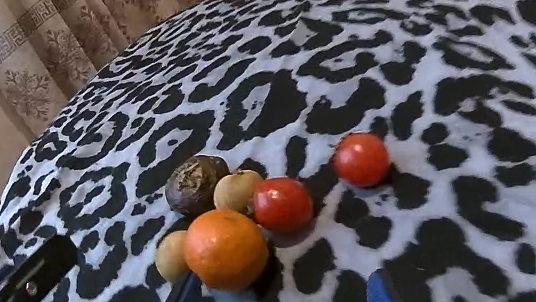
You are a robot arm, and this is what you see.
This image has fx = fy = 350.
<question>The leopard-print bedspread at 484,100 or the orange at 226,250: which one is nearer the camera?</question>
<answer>The orange.</answer>
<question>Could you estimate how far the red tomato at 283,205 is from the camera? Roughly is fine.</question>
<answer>Around 16 cm.</answer>
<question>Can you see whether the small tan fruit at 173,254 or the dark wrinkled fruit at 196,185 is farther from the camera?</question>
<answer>The dark wrinkled fruit.</answer>
